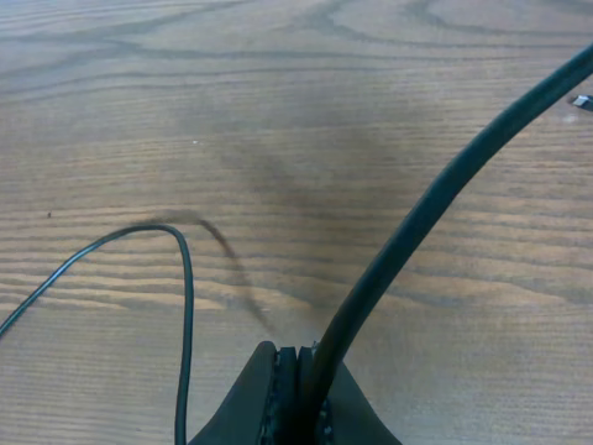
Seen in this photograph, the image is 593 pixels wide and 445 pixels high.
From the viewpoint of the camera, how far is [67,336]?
0.947 ft

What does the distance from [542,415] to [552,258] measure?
9.5cm

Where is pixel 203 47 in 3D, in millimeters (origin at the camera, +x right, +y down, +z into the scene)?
(-85, -159, 364)

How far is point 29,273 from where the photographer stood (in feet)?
1.020

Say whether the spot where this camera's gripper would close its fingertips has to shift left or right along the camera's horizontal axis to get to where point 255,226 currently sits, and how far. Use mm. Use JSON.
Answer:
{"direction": "left", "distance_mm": 30}

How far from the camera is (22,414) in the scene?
27.4 centimetres

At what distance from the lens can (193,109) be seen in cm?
34.1

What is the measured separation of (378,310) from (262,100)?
19.2 cm

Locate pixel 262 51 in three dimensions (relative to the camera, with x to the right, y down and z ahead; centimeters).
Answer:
(-3.0, -15.0, 35.2)

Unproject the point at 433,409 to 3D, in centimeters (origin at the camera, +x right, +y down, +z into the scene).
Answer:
(8.2, 11.2, 23.8)

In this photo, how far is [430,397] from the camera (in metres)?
0.241

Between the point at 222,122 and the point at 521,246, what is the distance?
0.241 metres

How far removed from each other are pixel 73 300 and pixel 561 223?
349 millimetres

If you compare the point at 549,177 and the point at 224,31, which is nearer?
the point at 549,177

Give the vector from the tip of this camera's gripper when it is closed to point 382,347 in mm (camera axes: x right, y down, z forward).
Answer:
(55, 46, 159)

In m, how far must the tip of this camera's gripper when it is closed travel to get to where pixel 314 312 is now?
0.176

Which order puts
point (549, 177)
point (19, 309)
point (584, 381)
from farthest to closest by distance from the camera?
point (19, 309) → point (549, 177) → point (584, 381)

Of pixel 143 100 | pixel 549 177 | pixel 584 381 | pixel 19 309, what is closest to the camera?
pixel 584 381

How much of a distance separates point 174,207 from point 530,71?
0.293 m

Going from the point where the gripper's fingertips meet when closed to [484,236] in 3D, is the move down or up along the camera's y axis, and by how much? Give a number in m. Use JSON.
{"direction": "up", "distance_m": 0.024}

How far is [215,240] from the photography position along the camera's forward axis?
11.69 inches

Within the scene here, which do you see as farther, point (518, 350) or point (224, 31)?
point (224, 31)

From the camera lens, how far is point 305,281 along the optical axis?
276mm

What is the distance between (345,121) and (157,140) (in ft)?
0.513

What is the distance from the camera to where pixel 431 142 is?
297 mm

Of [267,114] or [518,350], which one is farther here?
[267,114]

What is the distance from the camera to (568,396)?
0.754 feet
